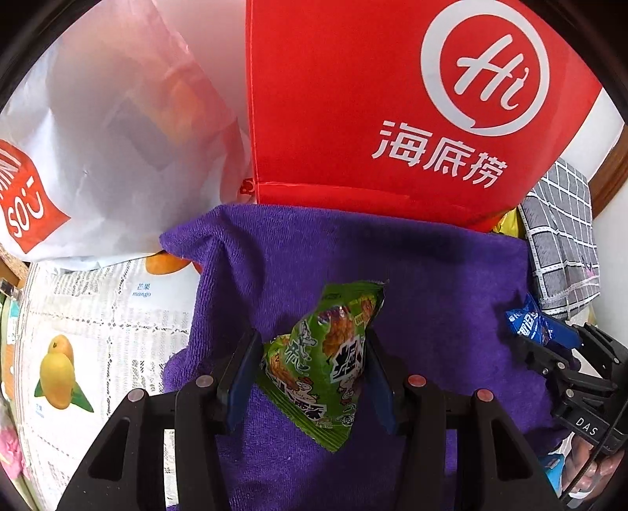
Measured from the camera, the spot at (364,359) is 0.097 meters away.
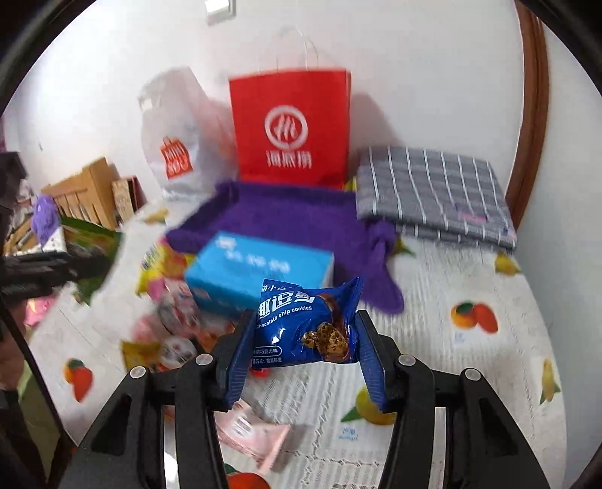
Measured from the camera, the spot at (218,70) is 0.426 meters away.
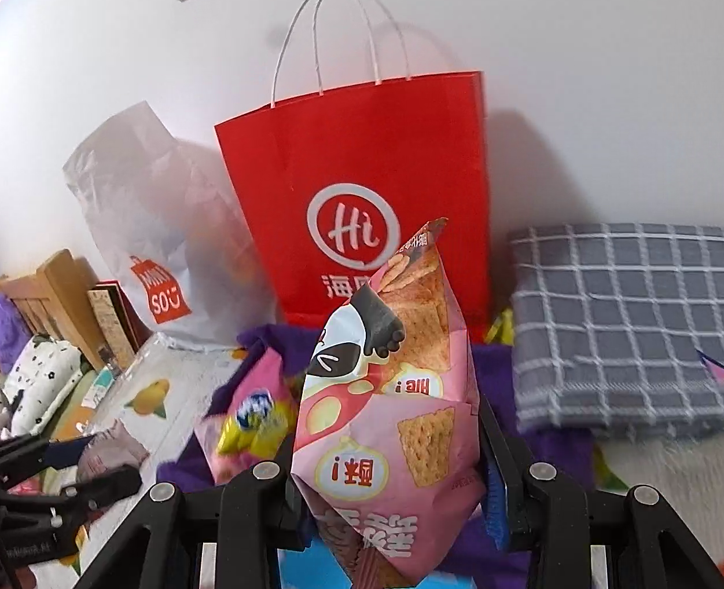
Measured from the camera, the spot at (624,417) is 0.207 meters away.
